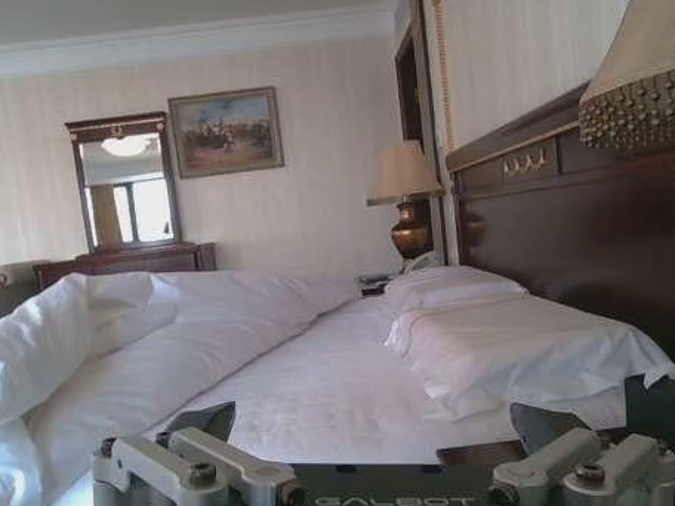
Operator: Could you estimate how far the spot at x=93, y=141 is from the camera? In metres, please. Just the number.
Robot: 4.33
Operator: How far is the spot at x=144, y=122 from where the picture was taken? In metres, please. Just the number.
Robot: 4.30
Operator: Find the real distance, not the image one, between the spot at x=144, y=122 and the spot at x=218, y=216. In metres, please. Just the number.
Robot: 0.86
Operator: How far is the spot at x=218, y=216 from me, looking through this camera? In metres, please. Just the number.
Robot: 4.41
Operator: What's the range from the camera to the spot at x=455, y=309? In metres, please. Just the number.
Robot: 1.48
Operator: What is the distance between the camera and the spot at x=483, y=244? In metres, please. Just the number.
Robot: 2.36
Operator: Along the viewing direction, how far away is the spot at x=545, y=287? In metres, please. Just the number.
Robot: 1.73
